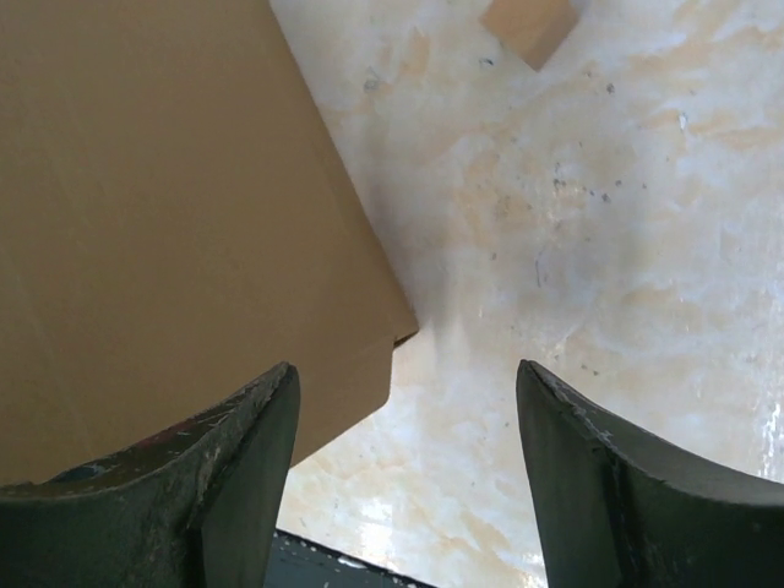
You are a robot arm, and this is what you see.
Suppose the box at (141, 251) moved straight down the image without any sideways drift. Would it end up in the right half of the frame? No.
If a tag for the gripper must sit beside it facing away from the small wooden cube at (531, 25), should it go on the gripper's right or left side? Left.
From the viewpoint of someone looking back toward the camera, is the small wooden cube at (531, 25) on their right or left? Left.
